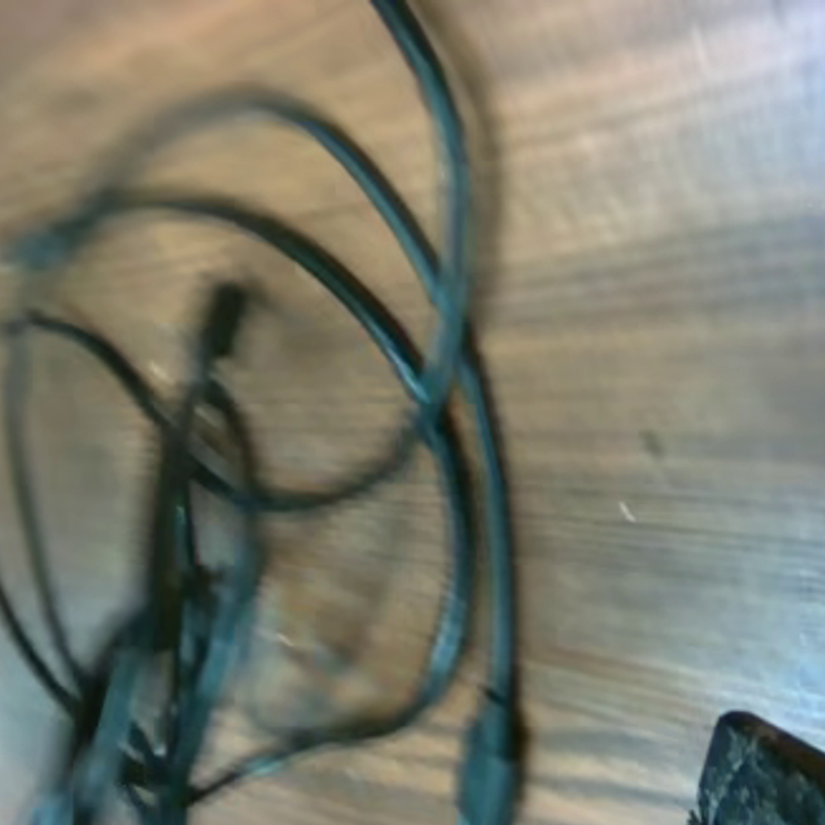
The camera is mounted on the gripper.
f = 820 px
If the end effector should aim straight at the small plug at pixel 493,758, what in-plane move is needed?
=> 0.040 m to the right and 0.065 m down
How far in the gripper's pointing direction does the small plug at pixel 493,758 lie beyond the fingertips?
=> 0.064 m
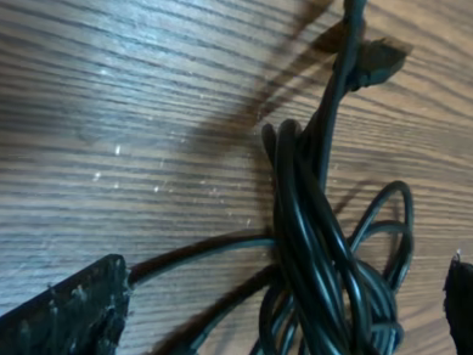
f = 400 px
If the end effector should aim straight at the small plug at pixel 383,52, what in-plane move is needed?
=> 0.039 m to the right and 0.031 m up
How far in the gripper's pointing direction does the small plug at pixel 383,52 lie beyond the fingertips?
=> 0.098 m
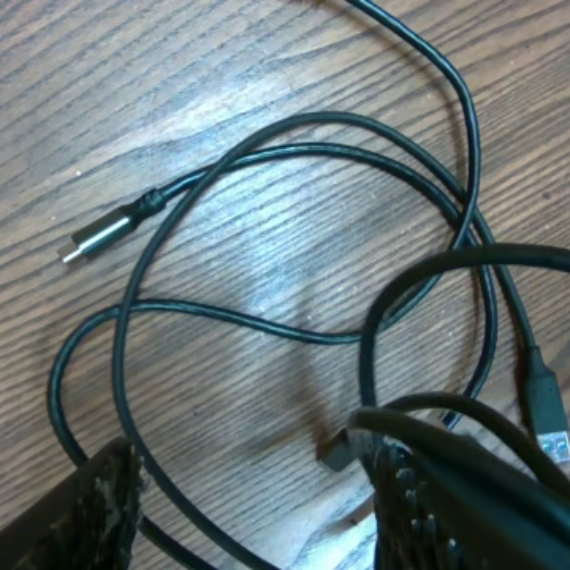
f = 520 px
How far in the gripper's pointing direction does the small plug at pixel 543,402 lie beyond the fingertips?
=> 0.101 m
